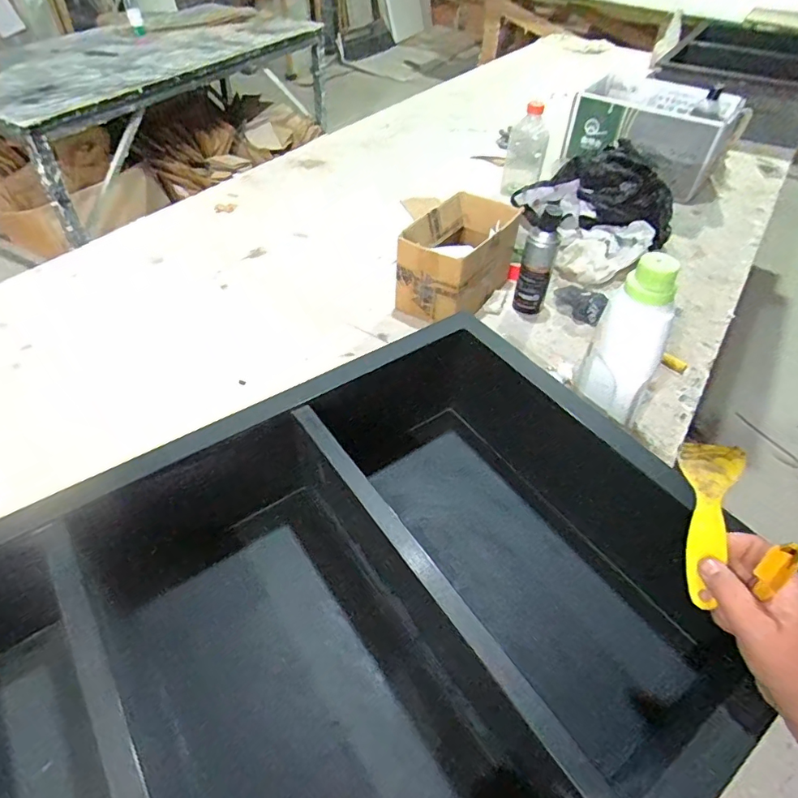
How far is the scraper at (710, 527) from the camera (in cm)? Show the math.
Endpoints: (711, 444), (711, 610)
Real size ~ 13.3 cm
Size in the image = 610 - 444 = 166 px
Focal length ~ 500 px
Depth = focal length * real size / size in the image = 500 * 13.3 / 166 = 40.1 cm
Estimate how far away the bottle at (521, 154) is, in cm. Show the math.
Endpoints: (531, 100), (512, 194)
Real size ~ 24.1 cm
Size in the image = sqrt((531 - 512)**2 + (194 - 100)**2) = 96 px
Depth = focal length * real size / size in the image = 500 * 24.1 / 96 = 125.5 cm
